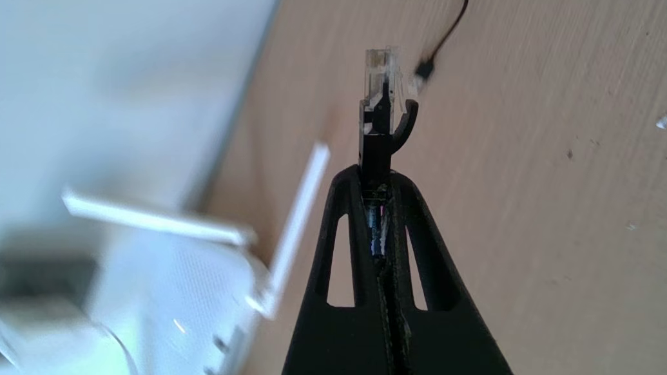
Along the camera's viewing axis, the router @ (180, 298) is 441 mm out.
The Euclidean distance from the dark wall socket @ (19, 271) to the adapter @ (29, 336) measures 55 mm.
Comparing the adapter @ (29, 336) and point (374, 203), the smaller distance from the camera belongs to point (374, 203).
The distance from the camera to the dark wall socket @ (19, 271) is 316 mm.
As the crow flies, point (121, 68) to the router @ (180, 298) is 236 mm.
